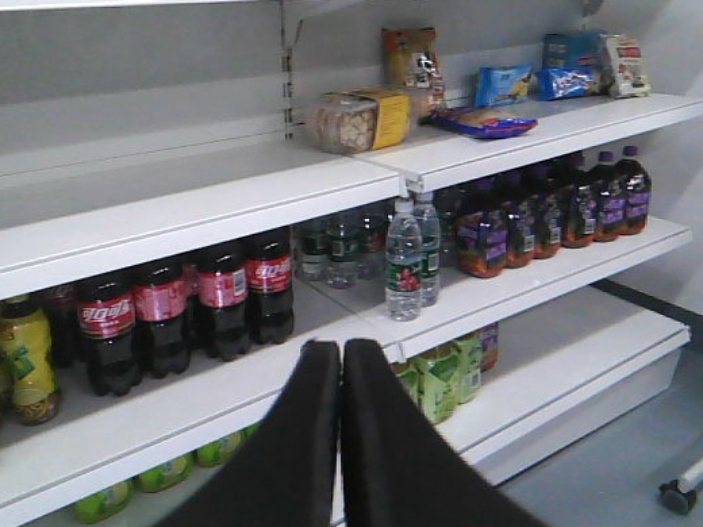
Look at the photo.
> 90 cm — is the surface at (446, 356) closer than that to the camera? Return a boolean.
False
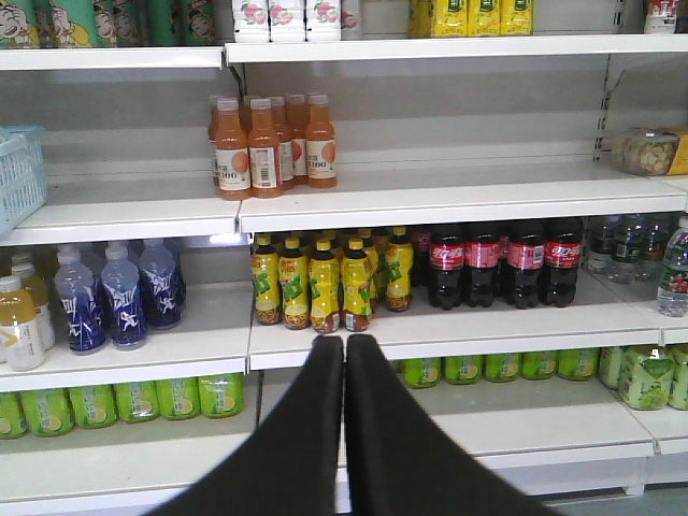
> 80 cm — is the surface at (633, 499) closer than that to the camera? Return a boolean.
False
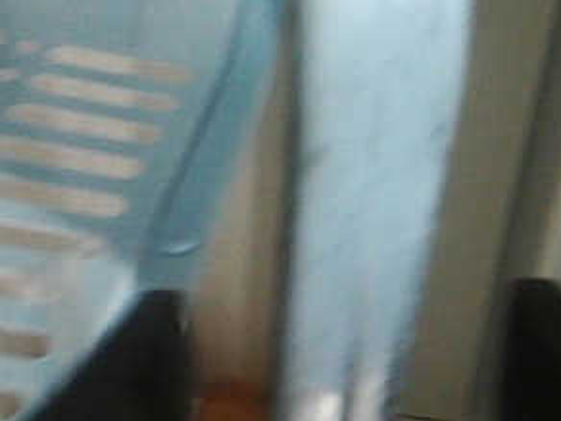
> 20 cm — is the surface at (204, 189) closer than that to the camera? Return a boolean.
False
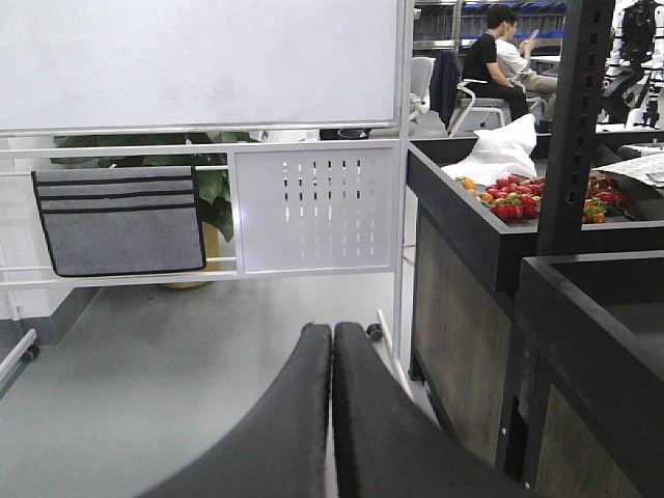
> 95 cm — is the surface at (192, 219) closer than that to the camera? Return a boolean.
False
